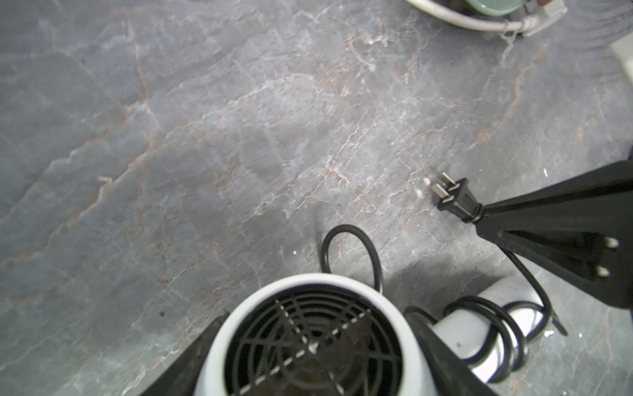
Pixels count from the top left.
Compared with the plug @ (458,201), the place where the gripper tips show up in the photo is lower.
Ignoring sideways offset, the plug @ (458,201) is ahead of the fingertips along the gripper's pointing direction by 8.7 centimeters.
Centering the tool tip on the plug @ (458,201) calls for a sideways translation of 10.9 centimeters to the right.
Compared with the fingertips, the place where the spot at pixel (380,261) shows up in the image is higher.
